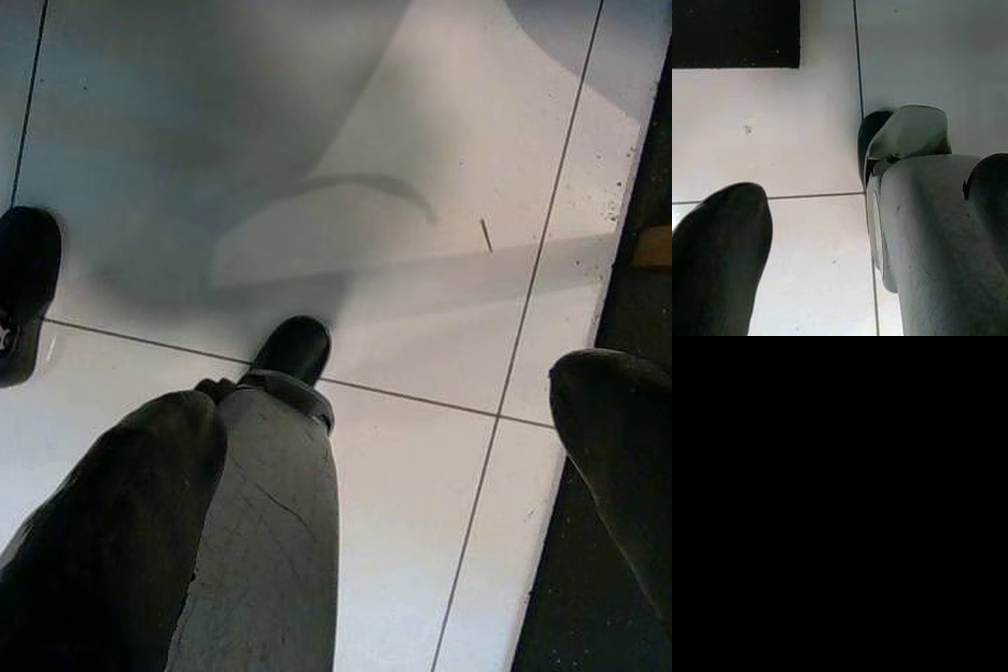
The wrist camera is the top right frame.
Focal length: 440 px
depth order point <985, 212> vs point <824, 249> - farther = Point <824, 249>
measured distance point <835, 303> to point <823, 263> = 6.2 cm
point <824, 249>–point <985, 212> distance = 54.0 cm
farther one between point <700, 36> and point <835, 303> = Point <835, 303>
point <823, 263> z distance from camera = 63.1 cm
